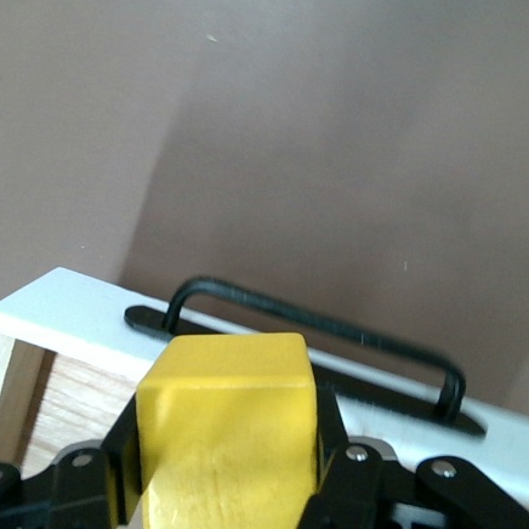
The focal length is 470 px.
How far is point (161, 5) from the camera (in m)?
0.348
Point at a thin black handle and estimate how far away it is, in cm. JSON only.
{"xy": [203, 285], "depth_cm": 23.7}
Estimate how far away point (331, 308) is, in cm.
39.8
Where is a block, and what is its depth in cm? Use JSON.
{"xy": [227, 413], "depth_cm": 13.0}
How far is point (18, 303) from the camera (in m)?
0.225
